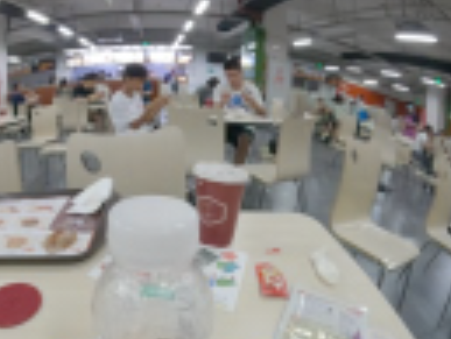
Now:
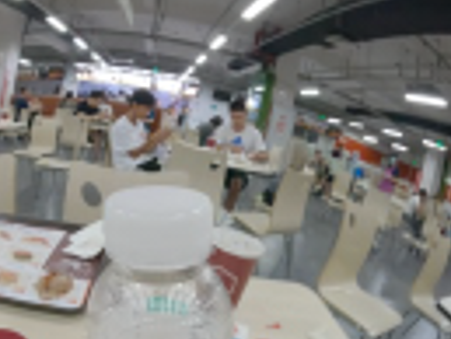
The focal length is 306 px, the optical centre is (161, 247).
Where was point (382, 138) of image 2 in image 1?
[382, 79]
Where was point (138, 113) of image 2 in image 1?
[132, 86]
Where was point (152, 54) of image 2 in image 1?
[138, 28]
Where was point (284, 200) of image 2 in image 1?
[288, 147]
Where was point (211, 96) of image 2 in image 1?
[206, 59]
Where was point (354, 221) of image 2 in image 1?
[357, 157]
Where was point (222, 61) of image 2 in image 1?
[209, 24]
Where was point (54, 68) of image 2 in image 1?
[44, 59]
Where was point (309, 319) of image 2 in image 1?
[310, 243]
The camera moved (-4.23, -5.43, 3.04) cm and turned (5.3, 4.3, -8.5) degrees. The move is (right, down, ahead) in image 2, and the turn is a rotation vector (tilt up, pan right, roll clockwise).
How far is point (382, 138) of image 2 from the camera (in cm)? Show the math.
Match in image 1: (382, 79)
Lens distortion: too large to triangulate
Depth ≈ 648.5 cm
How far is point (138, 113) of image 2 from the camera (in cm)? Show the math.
Match in image 1: (132, 86)
Lens distortion: too large to triangulate
Depth ≈ 238.4 cm
